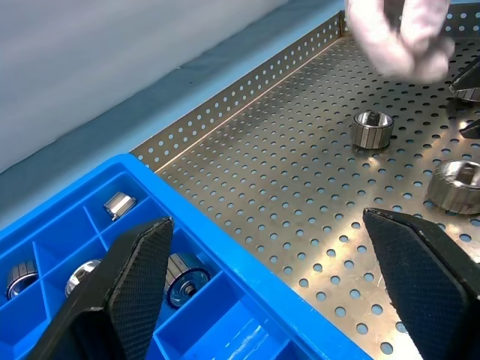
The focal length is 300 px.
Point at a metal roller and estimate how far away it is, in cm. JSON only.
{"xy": [372, 127], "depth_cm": 28.5}
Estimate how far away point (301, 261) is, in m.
0.224
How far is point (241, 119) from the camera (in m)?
0.411
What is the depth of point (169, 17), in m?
0.508
